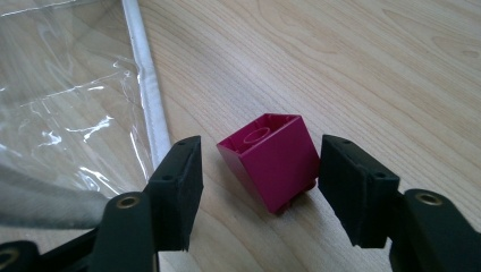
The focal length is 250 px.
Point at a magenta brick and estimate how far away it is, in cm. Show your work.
Pixel: (272, 164)
Endpoints: (252, 121), (298, 194)
Apparent size = √((298 - 252)² + (194 - 121)²) = 86 px
Real size ≈ 3.7 cm
Distance from the camera = focal length × real size / apparent size = 250 × 3.7 / 86 = 10.8 cm
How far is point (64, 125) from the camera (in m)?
0.14
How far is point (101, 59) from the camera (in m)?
0.17
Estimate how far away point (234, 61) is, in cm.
16.0
